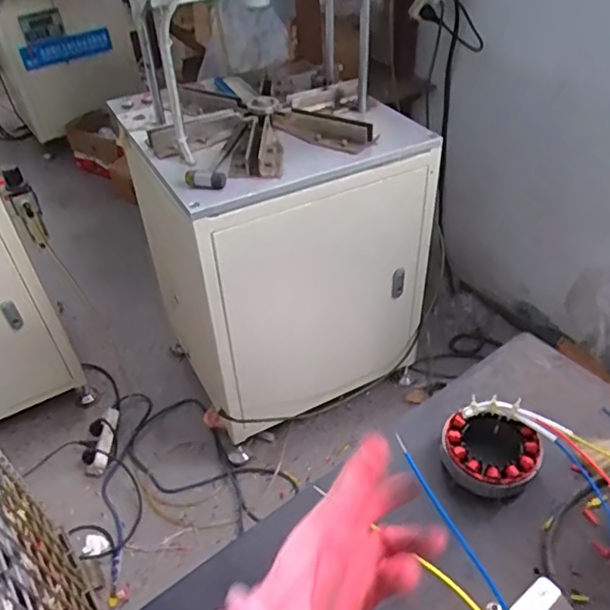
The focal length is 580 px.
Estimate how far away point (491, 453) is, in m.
0.519
